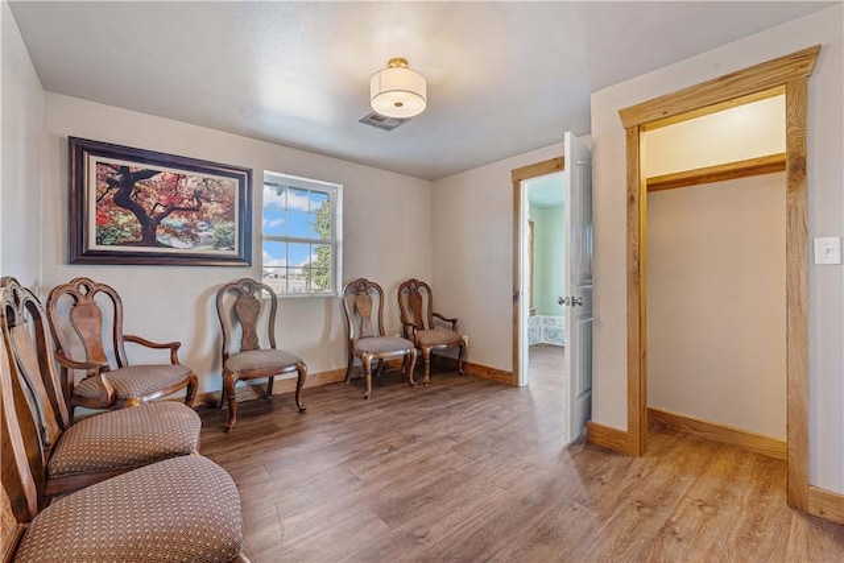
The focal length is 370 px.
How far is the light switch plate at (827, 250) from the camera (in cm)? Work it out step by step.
Endpoints: (827, 236), (827, 264)
True size ≈ 12.7 cm
Size in pixels = 264 − 236 = 28 px
Depth = focal length × true size / size in pixels = 370 × 12.7 / 28 = 167.8 cm
